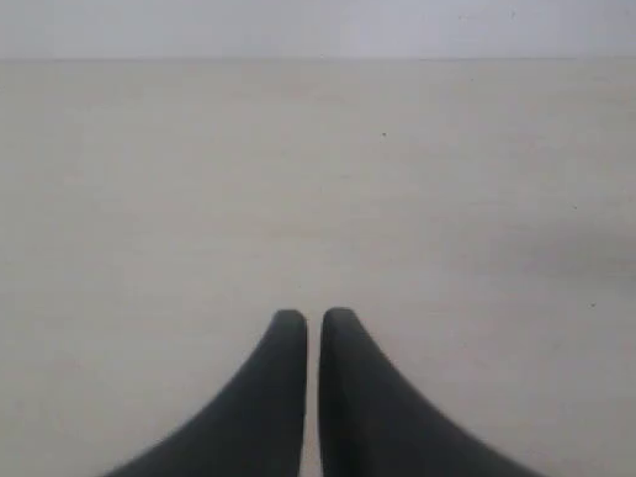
I'd like the distance from the camera to pixel [121, 16].
A) 25.9in
B) 10.9in
C) 7.0in
D) 16.8in
-> A)
Order pixel [226, 51] and pixel [457, 390] by distance to the camera: which is closest?
A) pixel [457, 390]
B) pixel [226, 51]
-> A)
I'd like the distance from the camera to pixel [180, 459].
A) 9.2in
B) 1.4in
C) 2.6in
D) 4.9in
-> C)
Which is the far one, pixel [42, 56] or pixel [187, 428]?
A) pixel [42, 56]
B) pixel [187, 428]
-> A)
distance from camera to pixel [250, 383]?
A) 15.0in
B) 7.1in
C) 3.4in
D) 1.6in
-> C)
In three-dimensional space, how far apart are pixel [42, 56] and pixel [457, 390]?
A) 35.0in
B) 24.1in
-> B)
